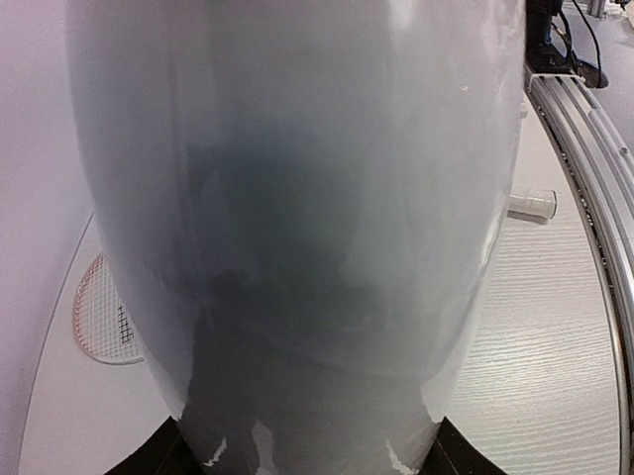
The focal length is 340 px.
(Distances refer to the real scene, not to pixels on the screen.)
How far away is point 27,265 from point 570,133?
79.3 cm

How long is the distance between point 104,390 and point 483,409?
400mm

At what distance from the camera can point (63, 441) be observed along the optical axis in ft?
0.959

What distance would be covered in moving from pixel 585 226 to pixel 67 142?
0.761 meters

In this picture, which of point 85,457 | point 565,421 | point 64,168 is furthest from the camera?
point 64,168

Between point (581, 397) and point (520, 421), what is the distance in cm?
6.2

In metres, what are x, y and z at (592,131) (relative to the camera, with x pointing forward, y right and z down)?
(0.319, 0.374, -0.132)

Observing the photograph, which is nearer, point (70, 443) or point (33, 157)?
point (70, 443)

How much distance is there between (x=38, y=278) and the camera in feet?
1.355

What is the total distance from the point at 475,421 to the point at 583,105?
43.7cm

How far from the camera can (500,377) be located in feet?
0.768

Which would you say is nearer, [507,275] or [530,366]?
[530,366]

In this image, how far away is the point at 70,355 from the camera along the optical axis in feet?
1.180

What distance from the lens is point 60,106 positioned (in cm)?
45.3

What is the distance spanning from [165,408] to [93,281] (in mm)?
230

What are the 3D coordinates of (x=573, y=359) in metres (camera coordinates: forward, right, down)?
(0.218, 0.234, 0.113)

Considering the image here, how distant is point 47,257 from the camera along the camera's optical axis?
0.434 meters

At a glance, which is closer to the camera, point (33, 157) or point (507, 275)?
point (507, 275)

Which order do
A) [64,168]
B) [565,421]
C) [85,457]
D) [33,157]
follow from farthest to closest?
[64,168]
[33,157]
[85,457]
[565,421]

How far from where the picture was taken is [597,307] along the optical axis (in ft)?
0.760

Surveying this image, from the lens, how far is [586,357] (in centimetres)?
21.4

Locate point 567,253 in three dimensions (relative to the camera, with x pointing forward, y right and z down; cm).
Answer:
(26.8, 26.0, 2.2)

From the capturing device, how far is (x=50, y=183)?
444mm
